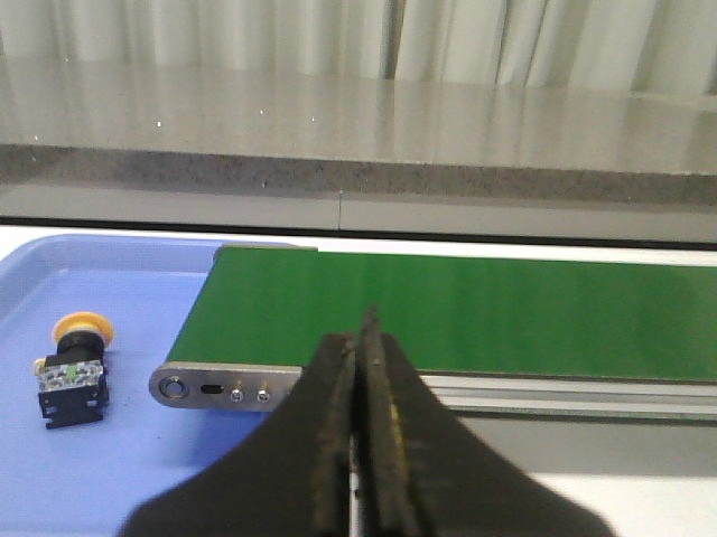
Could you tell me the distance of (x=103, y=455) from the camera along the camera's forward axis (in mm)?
324

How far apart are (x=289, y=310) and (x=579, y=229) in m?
0.408

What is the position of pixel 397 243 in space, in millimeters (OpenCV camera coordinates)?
(43, 0, 628)

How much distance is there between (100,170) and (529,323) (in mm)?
462

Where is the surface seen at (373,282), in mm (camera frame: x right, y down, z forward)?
(10, 28, 397)

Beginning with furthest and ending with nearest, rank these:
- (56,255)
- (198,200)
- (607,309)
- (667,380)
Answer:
(198,200), (56,255), (607,309), (667,380)

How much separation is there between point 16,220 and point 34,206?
0.030m

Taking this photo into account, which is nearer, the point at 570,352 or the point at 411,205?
the point at 570,352

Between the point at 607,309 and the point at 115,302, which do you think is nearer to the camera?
the point at 607,309

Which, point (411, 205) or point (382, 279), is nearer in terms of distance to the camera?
point (382, 279)

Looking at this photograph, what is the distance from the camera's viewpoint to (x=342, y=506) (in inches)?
2.79

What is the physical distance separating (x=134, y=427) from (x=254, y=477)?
1.048 ft

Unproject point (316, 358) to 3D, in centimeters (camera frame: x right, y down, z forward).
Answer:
(-0.8, 2.2, 10.6)

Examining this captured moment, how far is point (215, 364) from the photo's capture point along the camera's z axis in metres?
0.298

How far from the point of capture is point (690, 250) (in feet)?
2.112

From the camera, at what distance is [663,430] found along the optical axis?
0.373 metres

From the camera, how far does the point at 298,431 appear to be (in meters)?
0.078

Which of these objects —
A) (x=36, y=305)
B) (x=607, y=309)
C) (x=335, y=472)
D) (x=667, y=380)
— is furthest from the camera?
(x=36, y=305)

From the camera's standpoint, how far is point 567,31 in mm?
1143

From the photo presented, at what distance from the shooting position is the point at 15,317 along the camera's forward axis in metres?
0.446

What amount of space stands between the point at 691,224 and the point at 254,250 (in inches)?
19.69

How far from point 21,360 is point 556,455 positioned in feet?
1.225

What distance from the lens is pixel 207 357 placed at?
0.305 metres
